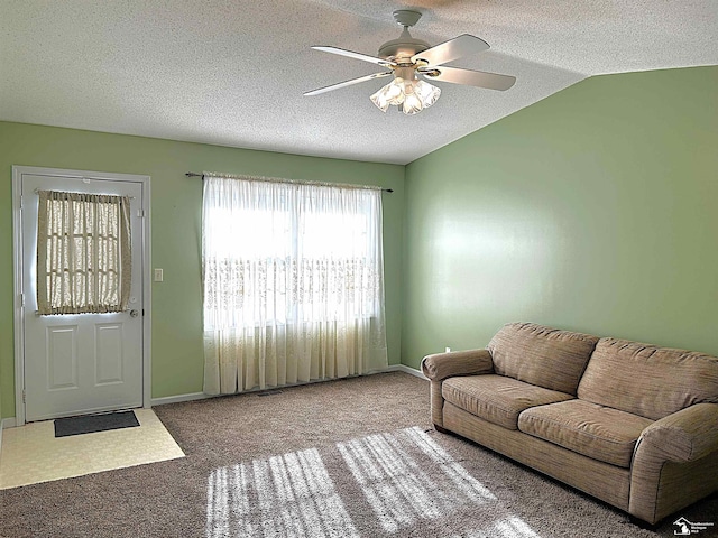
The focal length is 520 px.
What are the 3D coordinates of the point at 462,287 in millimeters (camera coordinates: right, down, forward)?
(1084, 193, 5414)

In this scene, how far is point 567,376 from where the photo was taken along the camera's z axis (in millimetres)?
3785

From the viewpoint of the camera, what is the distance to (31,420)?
4.34 metres

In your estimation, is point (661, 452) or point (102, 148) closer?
point (661, 452)

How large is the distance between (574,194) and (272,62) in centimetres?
261

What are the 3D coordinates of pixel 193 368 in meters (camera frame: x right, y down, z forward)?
(-1.61, 0.97, 5.04)

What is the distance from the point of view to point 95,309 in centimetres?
453

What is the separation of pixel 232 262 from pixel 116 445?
1.94m

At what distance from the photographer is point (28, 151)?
4281 millimetres

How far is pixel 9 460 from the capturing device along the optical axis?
142 inches

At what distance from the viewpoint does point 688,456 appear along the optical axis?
2.59 meters

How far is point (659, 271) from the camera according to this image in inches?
144

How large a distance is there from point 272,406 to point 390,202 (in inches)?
108

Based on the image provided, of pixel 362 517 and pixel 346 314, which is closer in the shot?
pixel 362 517

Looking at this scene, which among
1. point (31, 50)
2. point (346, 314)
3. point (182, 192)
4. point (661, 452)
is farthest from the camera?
point (346, 314)

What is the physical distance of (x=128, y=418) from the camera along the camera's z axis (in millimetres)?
4484

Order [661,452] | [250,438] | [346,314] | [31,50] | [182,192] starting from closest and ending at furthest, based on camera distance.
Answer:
[661,452] < [31,50] < [250,438] < [182,192] < [346,314]

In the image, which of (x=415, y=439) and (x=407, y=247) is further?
(x=407, y=247)

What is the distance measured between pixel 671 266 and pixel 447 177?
2.53 metres

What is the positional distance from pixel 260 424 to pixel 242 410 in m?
0.42

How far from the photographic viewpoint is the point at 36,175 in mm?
4305

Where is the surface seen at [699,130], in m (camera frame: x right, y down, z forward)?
(2.26, -0.92, 3.44)

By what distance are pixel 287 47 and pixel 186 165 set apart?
2.07 m
